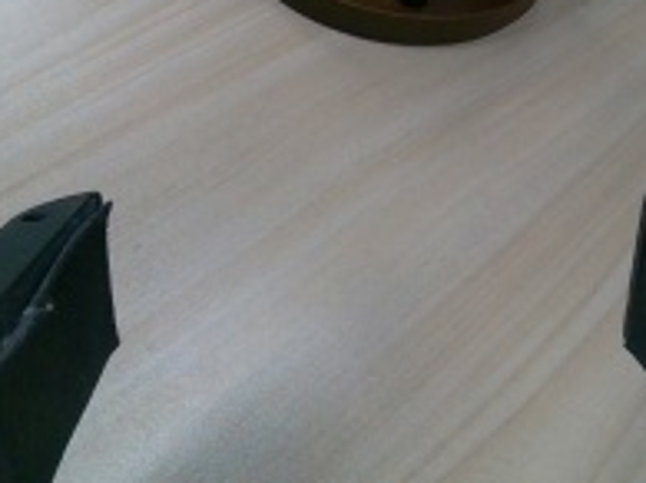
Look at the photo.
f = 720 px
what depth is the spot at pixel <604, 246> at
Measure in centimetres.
About 18.4 centimetres from the camera.
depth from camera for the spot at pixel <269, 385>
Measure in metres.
0.149 metres from the camera.
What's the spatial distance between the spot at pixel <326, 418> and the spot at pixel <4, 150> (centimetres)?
Somewhere around 9.9 centimetres.
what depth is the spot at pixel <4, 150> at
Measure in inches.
The spot at pixel <4, 150> sits about 6.7 inches away.
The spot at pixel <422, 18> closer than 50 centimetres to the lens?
yep
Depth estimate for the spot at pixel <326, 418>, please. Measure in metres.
Close to 0.147 metres.
